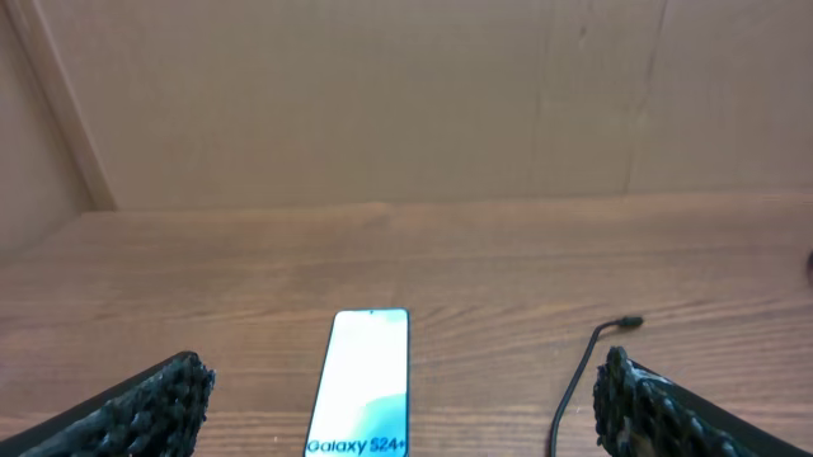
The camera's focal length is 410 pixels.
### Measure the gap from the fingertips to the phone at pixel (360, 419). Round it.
I'd put it at 24 cm.

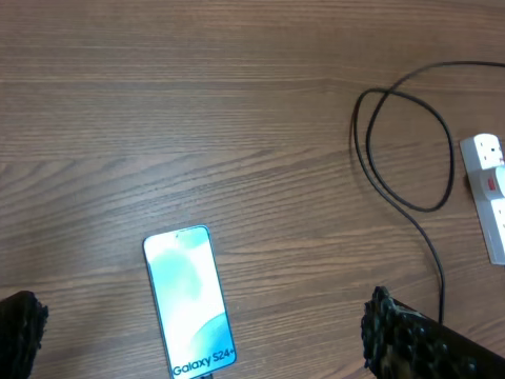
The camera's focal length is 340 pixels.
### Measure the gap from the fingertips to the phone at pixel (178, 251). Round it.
I'd put it at 29 cm.

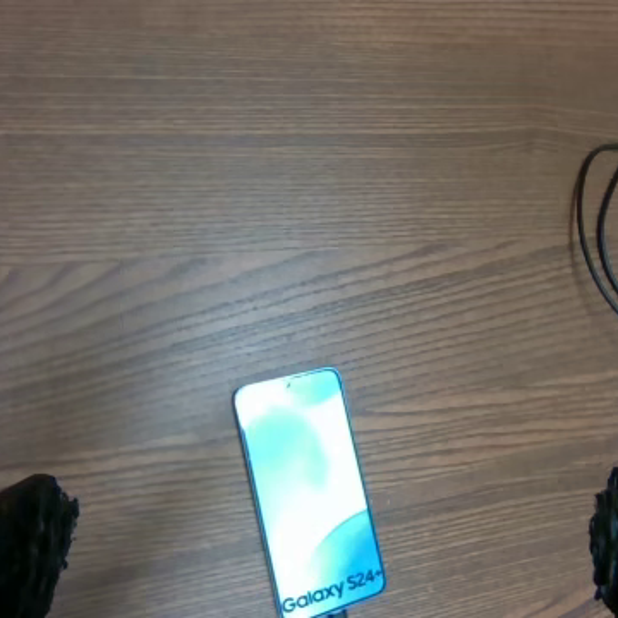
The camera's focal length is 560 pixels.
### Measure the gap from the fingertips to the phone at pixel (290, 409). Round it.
I'd put it at 29 cm.

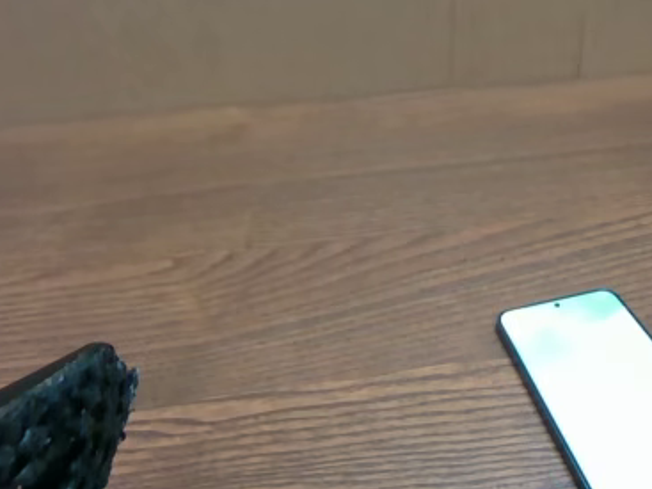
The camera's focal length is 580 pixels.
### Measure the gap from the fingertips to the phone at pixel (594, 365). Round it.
I'd put it at 23 cm.

